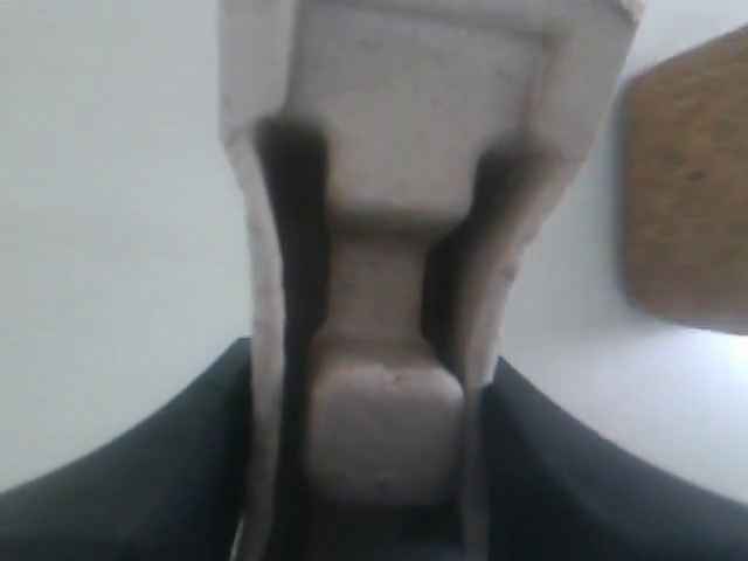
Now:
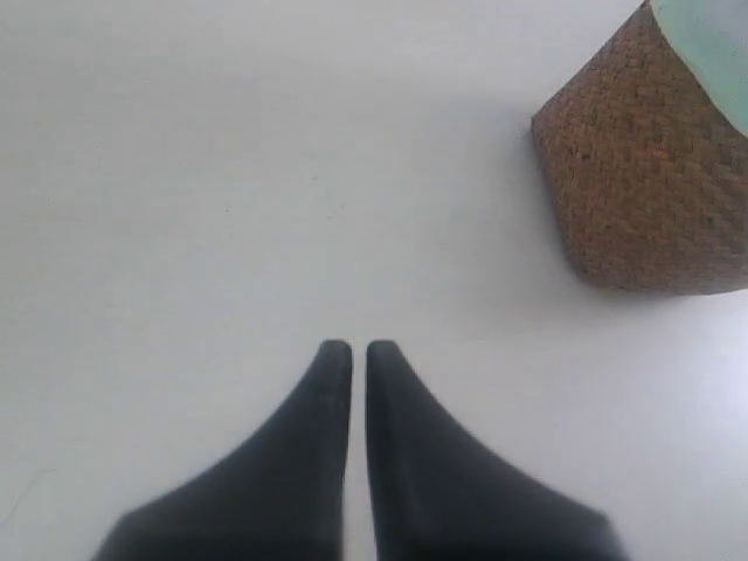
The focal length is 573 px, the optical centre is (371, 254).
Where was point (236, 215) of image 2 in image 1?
[219, 229]
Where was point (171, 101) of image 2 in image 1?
[128, 48]
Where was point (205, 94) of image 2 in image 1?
[176, 38]
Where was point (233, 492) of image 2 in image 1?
on the gripper
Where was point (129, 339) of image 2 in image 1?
[80, 415]
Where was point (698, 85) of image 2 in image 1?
out of view
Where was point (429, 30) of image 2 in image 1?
out of view
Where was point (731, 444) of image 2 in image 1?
[725, 483]
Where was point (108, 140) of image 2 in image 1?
[38, 112]
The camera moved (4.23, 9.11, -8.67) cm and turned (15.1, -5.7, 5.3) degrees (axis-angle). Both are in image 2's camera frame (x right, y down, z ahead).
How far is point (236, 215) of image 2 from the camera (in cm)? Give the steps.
Same point in image 1: (219, 229)
Lens distortion: small
Without the rotation = (219, 229) rotated by (-15.1, 5.7, -5.3) degrees = (281, 393)
Shift in y = 393 - 215 = 178 px
Pixels from centre = 393 - 254 = 139 px
Depth = (focal length * move down - pixels from centre * move ahead) / shift = (573 * 9.11 - 139 * (-8.67)) / 178 = (5220.03 - (-1205.13)) / 178 = 6425.16 / 178 = 36.1 cm
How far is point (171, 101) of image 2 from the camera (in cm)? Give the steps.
Same point in image 1: (128, 48)
Lens distortion: small
Without the rotation = (128, 48) rotated by (-15.1, 5.7, -5.3) degrees = (194, 230)
Shift in y = 230 - 101 = 129 px
Pixels from centre = 230 - 254 = -24 px
Depth = (focal length * move down - pixels from centre * move ahead) / shift = (573 * 9.11 - (-24) * (-8.67)) / 129 = (5220.03 - 208.08) / 129 = 5011.95 / 129 = 38.9 cm
